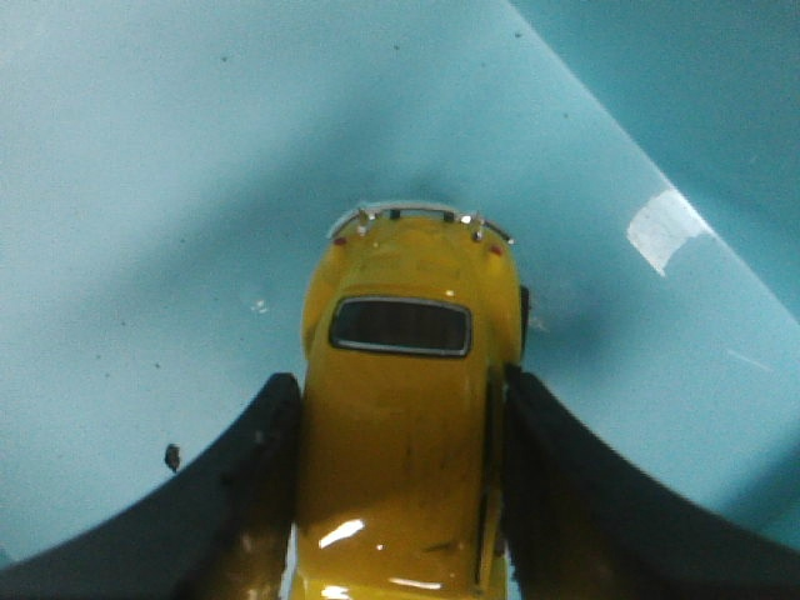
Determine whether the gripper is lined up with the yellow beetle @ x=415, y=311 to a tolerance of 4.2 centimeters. Yes
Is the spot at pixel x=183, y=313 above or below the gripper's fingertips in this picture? Above
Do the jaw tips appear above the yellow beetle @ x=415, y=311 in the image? No
